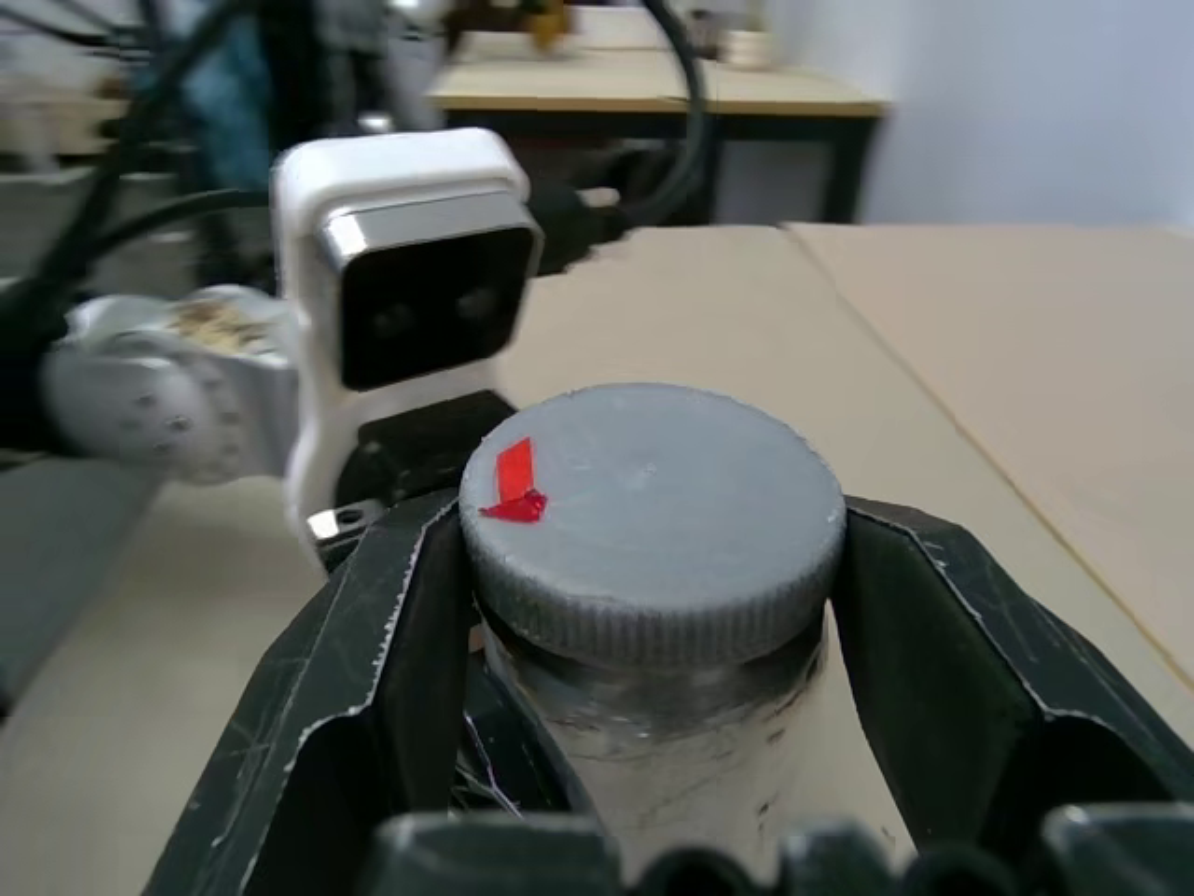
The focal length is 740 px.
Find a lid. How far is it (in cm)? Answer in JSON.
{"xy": [681, 549], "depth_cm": 8.4}
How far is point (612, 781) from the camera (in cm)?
9.2
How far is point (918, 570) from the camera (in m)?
0.075
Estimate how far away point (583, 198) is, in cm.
16.4
